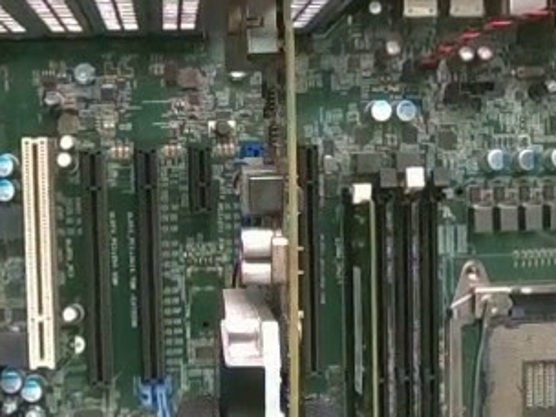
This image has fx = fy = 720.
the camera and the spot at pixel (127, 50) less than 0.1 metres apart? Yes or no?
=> No
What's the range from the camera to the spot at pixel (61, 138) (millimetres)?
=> About 261 millimetres.
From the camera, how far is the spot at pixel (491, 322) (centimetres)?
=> 29.6 centimetres or so.
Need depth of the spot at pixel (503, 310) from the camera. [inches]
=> 11.7 inches.
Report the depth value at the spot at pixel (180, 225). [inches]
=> I'd say 11.0 inches.
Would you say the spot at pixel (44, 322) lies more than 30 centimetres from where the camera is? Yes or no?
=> No
